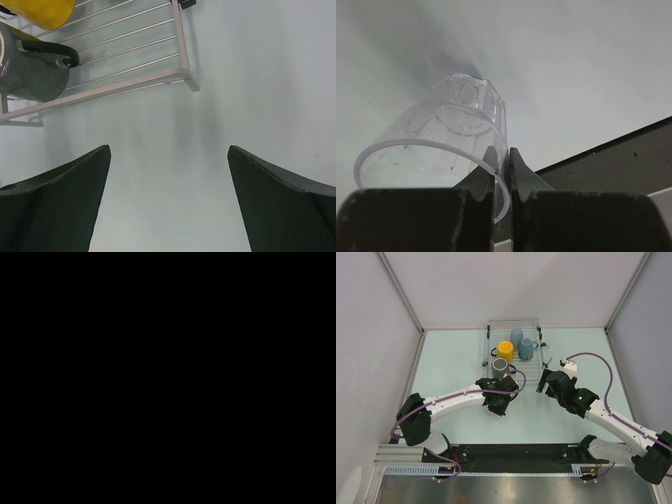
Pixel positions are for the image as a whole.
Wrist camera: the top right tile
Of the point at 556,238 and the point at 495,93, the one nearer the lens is the point at 556,238.
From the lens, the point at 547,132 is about 0.24 m away.
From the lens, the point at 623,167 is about 0.27 m away.
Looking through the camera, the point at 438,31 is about 0.17 m away.
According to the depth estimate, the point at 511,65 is 0.19 m from the camera.
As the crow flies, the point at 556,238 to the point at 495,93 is 0.18 m.
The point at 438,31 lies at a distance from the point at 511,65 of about 0.07 m.
